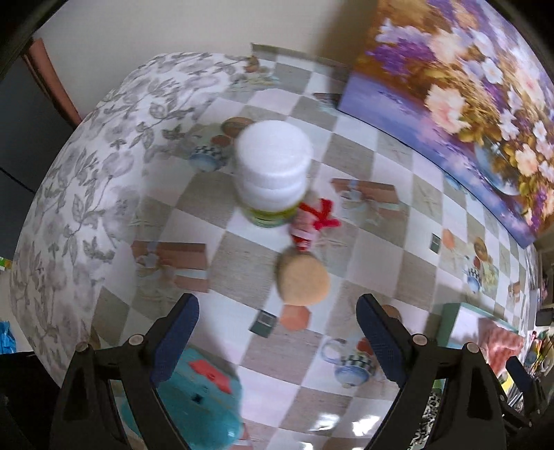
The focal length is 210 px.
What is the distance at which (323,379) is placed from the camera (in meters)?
0.179

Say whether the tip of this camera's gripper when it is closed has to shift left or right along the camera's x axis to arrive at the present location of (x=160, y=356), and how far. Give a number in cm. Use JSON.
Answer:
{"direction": "left", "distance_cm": 4.4}

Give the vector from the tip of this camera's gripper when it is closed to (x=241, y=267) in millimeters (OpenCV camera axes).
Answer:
(-34, -5, 74)

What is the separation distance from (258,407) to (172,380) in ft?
0.385

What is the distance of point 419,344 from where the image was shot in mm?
62

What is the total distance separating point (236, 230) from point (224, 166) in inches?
3.18

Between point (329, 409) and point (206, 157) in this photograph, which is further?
point (206, 157)

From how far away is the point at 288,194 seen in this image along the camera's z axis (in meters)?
0.148

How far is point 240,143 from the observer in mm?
126

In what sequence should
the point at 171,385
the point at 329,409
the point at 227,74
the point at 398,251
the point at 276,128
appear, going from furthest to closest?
the point at 227,74, the point at 398,251, the point at 329,409, the point at 276,128, the point at 171,385

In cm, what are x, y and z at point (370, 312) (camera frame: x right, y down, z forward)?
(4.6, 3.6, 9.1)

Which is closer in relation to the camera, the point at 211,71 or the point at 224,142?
the point at 224,142

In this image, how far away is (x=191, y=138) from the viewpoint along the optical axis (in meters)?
0.242

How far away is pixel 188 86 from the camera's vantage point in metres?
0.273

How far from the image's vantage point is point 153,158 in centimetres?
23.1

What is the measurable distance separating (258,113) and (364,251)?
0.748 feet

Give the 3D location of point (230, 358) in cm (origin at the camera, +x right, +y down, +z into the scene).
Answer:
(-4.4, 11.7, 17.9)

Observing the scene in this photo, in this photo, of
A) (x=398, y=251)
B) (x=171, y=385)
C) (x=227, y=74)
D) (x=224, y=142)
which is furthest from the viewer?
(x=227, y=74)

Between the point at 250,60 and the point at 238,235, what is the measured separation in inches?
12.61

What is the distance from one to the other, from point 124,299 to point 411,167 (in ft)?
1.352

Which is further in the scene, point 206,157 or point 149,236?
point 206,157

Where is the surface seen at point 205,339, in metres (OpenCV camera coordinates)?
(-0.068, 0.099, 0.182)

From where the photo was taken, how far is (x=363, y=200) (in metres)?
0.234

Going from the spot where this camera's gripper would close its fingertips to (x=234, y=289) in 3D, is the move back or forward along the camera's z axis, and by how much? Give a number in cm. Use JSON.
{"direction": "forward", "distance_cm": 6.7}

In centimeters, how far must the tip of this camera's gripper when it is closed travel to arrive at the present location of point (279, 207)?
6.4

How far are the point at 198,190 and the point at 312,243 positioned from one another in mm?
135

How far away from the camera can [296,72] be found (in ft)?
0.904
